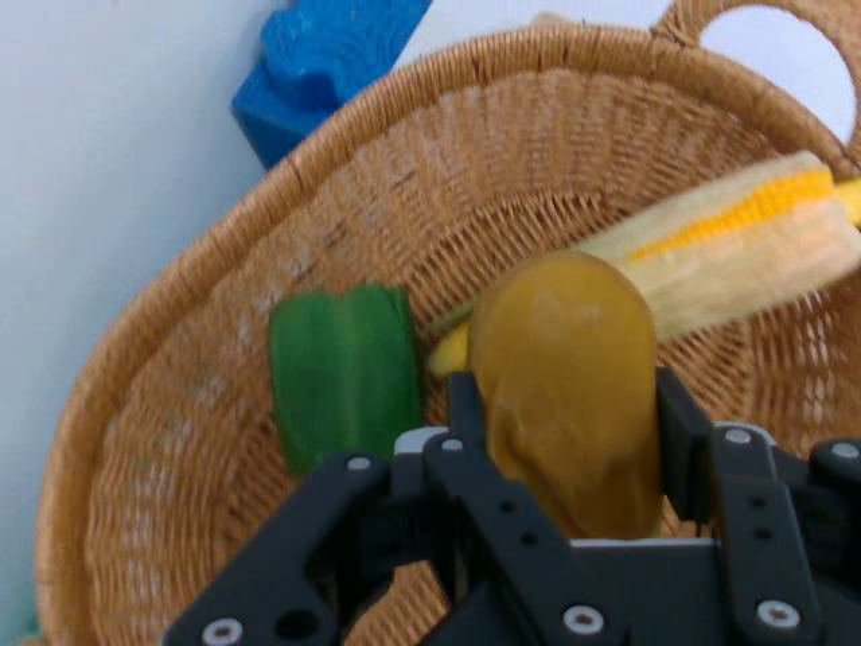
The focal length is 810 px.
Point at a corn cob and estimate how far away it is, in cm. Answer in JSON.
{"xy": [784, 195], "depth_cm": 30.4}
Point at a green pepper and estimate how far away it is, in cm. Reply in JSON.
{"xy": [342, 350], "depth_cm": 32.4}
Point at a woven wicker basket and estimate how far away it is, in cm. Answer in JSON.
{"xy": [518, 141], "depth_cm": 40.7}
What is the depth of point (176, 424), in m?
0.362
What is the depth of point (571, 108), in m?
0.393
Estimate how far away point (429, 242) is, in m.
0.406
